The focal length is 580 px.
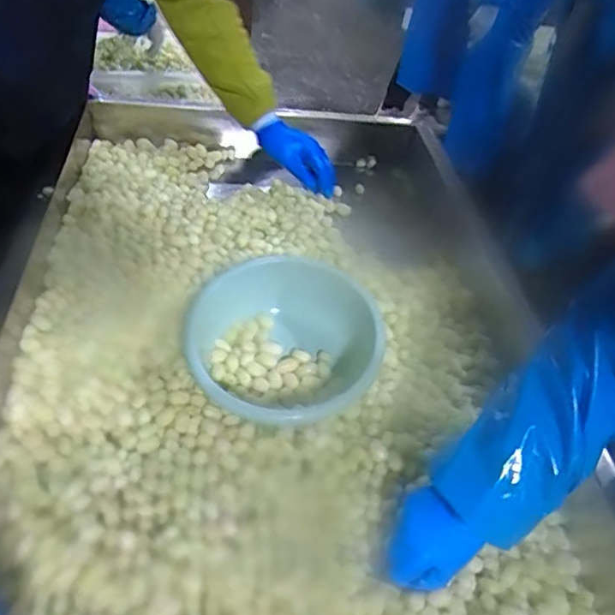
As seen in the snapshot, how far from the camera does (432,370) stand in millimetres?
826

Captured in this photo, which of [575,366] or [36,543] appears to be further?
[36,543]

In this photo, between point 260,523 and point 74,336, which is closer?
point 260,523

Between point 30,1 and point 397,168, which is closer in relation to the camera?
point 30,1

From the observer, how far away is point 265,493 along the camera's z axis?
67.9 centimetres

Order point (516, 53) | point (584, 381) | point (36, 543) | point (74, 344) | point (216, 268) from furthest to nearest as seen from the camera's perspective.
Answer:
point (516, 53), point (216, 268), point (74, 344), point (36, 543), point (584, 381)

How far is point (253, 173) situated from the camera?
3.822ft

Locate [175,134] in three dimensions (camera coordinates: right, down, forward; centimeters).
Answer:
(-27.0, -34.9, 118.9)

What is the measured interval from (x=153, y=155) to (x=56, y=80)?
287mm

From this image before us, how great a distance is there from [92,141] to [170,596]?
2.862 feet

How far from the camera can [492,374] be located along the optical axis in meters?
0.824

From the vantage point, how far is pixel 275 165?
1.138 meters

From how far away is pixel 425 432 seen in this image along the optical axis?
71.7cm

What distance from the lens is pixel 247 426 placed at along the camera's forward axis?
70.4cm

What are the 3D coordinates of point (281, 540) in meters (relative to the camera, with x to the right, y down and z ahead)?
(-0.029, 0.258, 0.627)

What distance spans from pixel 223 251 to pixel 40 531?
0.473m

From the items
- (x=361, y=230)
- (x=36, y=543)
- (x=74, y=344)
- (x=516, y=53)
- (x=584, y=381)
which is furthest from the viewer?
(x=516, y=53)

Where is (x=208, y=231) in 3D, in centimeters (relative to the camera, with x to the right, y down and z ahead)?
(-16.3, -12.4, 95.6)

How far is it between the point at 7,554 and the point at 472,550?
18.13 inches

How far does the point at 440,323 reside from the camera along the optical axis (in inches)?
35.18

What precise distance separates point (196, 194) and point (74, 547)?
0.672 metres

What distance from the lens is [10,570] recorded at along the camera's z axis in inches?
21.31

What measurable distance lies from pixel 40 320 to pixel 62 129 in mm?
328
